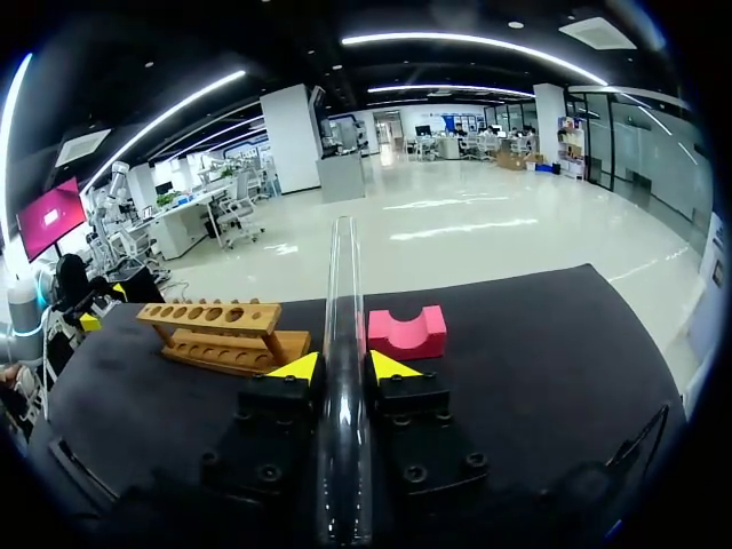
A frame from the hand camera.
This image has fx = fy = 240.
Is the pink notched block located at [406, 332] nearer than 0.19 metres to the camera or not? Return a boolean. false
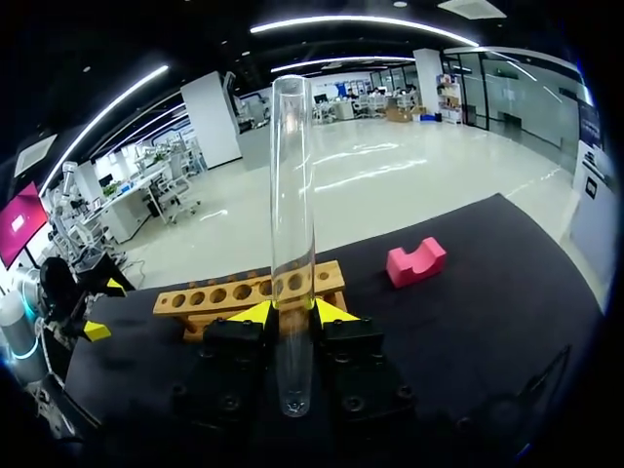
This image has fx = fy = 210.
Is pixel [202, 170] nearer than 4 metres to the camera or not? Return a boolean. false
